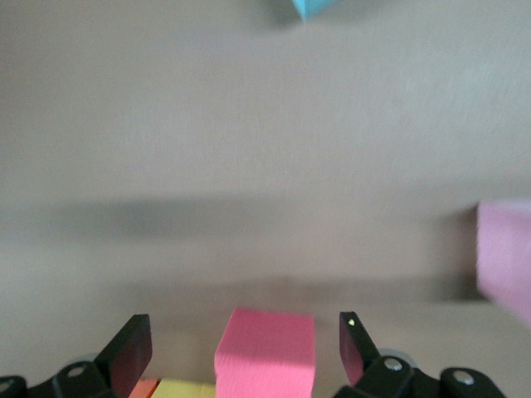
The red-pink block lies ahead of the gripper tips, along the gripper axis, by 0.027 m.
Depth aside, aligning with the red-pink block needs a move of 0.011 m right and 0.037 m down.
